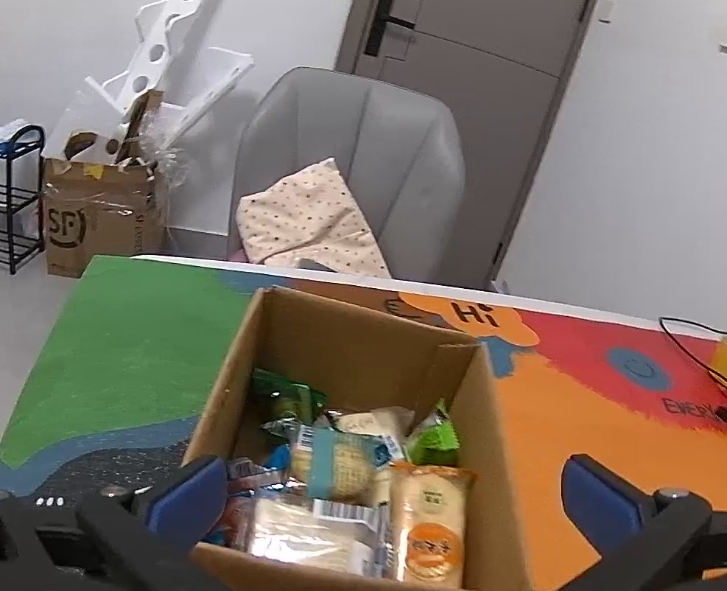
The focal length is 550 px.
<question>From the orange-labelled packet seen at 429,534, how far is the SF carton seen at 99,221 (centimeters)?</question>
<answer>172.5</answer>
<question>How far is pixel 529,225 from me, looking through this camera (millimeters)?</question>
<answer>2163</answer>
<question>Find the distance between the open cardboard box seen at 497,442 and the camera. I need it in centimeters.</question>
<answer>28.8</answer>
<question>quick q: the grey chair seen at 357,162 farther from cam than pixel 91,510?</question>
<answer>yes</answer>
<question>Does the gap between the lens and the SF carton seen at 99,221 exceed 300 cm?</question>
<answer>no</answer>
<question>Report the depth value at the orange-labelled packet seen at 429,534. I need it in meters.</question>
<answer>0.259</answer>
